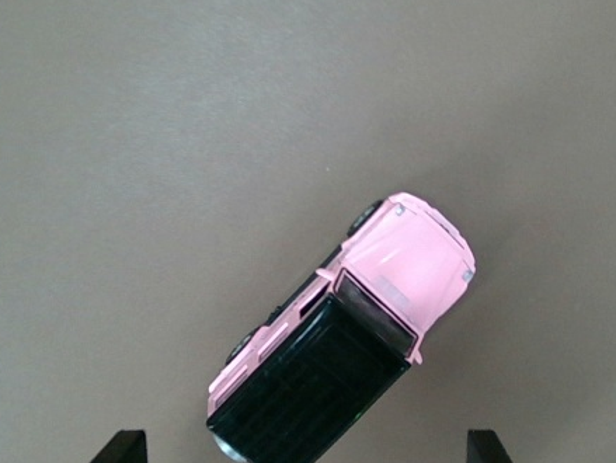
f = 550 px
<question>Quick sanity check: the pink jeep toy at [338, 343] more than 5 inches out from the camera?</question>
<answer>yes</answer>
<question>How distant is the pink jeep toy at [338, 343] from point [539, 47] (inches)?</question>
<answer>6.1 inches</answer>
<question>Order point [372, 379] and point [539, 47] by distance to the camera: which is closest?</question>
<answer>point [372, 379]</answer>
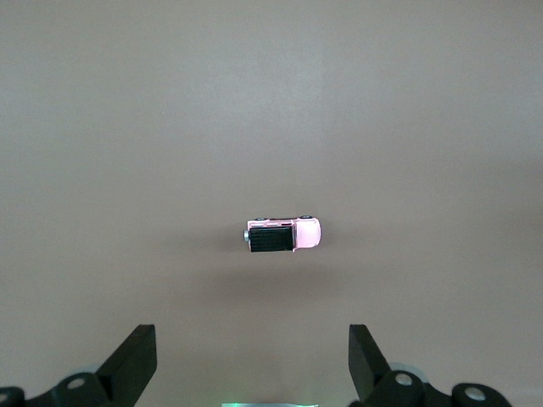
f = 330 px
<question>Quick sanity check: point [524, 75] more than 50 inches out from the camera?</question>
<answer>no</answer>
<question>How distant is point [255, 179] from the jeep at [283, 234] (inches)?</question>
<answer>4.3 inches</answer>
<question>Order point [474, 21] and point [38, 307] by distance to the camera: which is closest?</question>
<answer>point [474, 21]</answer>
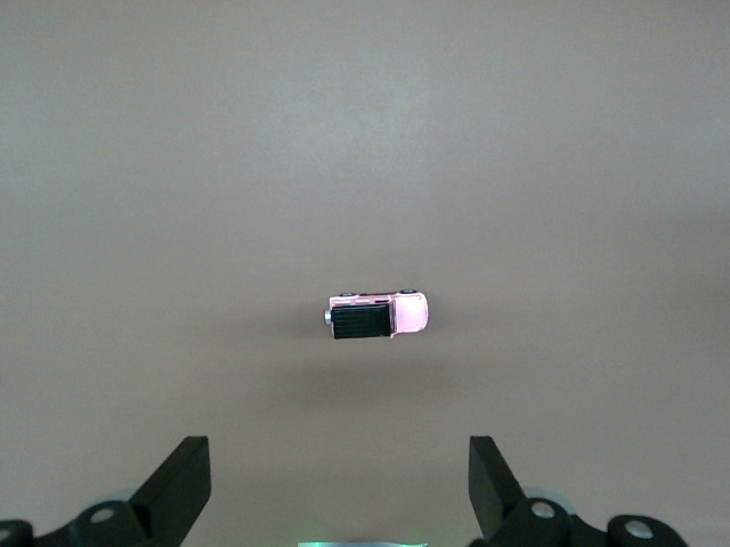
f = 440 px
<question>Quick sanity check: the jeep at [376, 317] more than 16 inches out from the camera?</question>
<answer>yes</answer>
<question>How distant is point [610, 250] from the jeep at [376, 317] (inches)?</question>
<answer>12.5 inches</answer>
